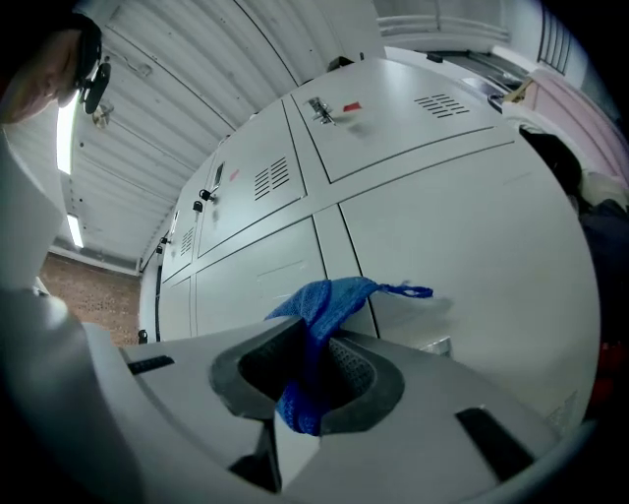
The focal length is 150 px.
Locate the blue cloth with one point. <323, 308>
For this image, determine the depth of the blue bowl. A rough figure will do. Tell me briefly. I don't see the blue bowl anywhere in the frame.
